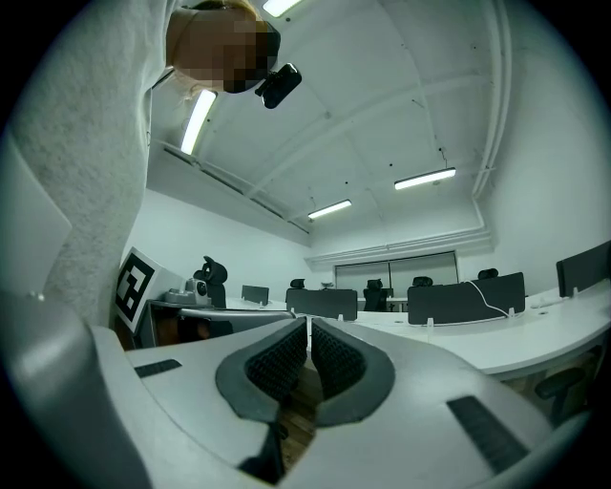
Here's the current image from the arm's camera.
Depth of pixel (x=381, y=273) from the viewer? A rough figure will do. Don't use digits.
four hundred nineteen centimetres
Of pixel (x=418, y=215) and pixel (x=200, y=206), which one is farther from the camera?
pixel (x=418, y=215)
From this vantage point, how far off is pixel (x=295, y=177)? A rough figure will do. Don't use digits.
three hundred thirty-eight centimetres
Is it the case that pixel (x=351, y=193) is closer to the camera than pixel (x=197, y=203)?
no
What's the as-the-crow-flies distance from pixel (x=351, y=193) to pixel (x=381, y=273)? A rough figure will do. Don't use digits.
two hundred sixty-one centimetres
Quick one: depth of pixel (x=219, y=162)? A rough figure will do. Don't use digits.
two hundred ninety-two centimetres
